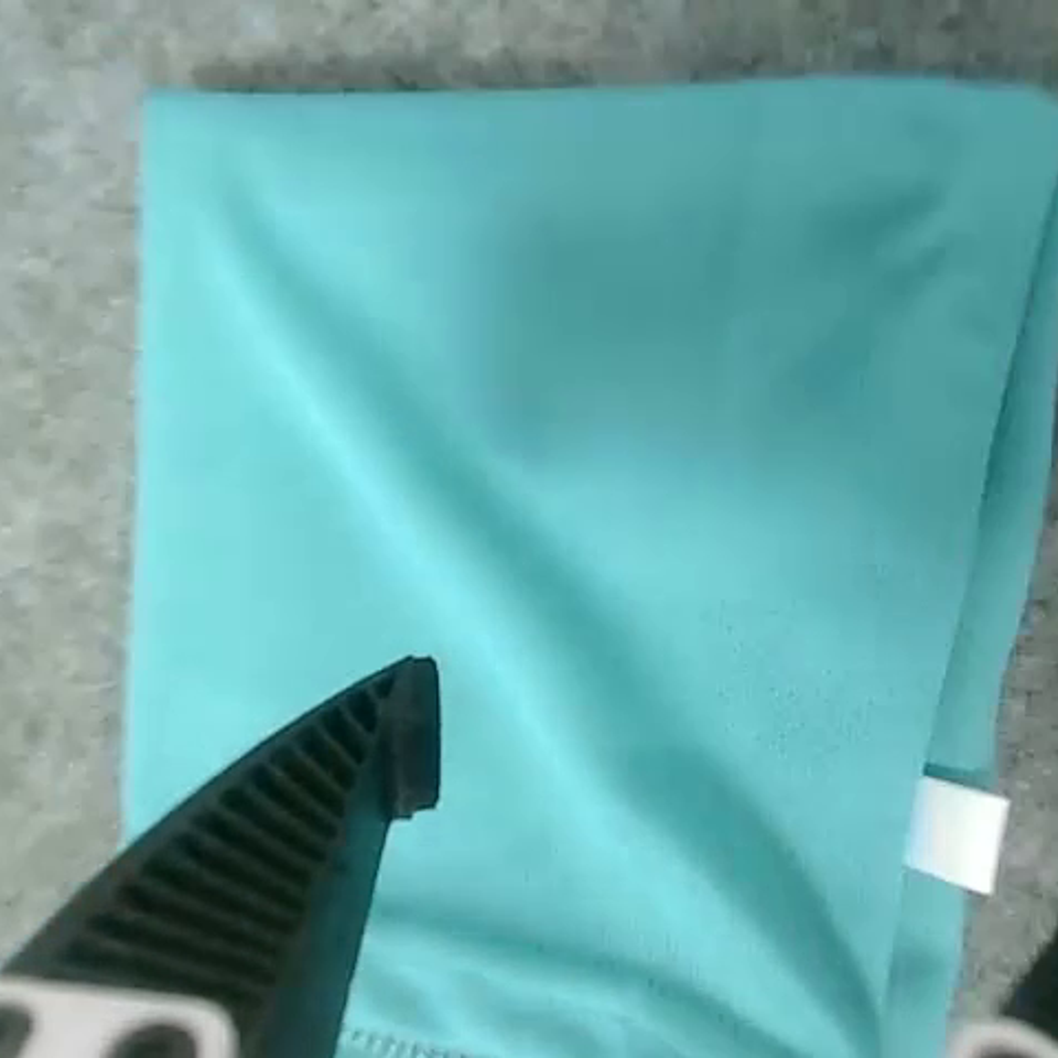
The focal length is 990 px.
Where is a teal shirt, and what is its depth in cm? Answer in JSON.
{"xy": [620, 441], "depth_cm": 17.3}
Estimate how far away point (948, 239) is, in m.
0.15
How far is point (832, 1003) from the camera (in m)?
0.18
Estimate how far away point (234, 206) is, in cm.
18.4
